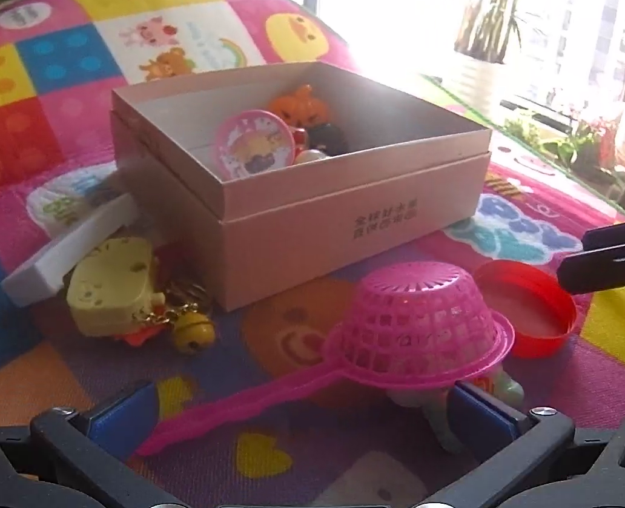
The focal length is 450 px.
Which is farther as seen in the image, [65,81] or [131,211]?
[65,81]

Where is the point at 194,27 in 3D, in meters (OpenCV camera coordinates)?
(-0.149, -0.292, 0.517)

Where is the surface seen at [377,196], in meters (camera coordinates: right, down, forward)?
(0.035, -0.031, 0.238)

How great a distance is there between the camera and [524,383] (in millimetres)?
196

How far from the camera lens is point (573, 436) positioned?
0.083 meters

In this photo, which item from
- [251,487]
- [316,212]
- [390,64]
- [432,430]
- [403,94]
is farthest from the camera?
[390,64]

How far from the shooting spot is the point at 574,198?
0.383m

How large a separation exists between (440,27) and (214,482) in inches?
88.59

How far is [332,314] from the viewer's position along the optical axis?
22.6 centimetres

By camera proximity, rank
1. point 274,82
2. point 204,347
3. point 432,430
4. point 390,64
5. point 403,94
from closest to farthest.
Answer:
point 432,430 < point 204,347 < point 403,94 < point 274,82 < point 390,64

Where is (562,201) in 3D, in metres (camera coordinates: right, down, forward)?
(0.229, -0.050, 0.369)

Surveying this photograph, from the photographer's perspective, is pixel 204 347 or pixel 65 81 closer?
pixel 204 347

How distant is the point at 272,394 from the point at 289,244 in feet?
0.242

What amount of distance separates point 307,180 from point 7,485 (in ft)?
0.576

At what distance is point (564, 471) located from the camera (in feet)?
0.260

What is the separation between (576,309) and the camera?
21.9 cm

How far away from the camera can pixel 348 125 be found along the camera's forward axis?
1.290 feet

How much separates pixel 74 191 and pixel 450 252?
277 mm

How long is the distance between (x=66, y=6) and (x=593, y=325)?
0.626m

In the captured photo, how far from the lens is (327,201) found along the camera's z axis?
0.218 metres

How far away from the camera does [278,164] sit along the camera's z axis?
0.311 m

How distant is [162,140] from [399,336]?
158 mm

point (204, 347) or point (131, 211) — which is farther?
point (131, 211)
